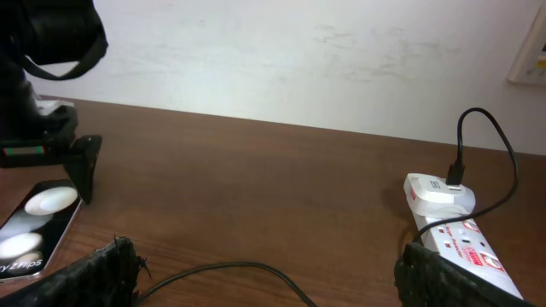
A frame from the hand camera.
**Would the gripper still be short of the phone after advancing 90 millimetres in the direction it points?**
Yes

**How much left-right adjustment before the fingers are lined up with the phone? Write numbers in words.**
Left: two hundred seventy-nine millimetres

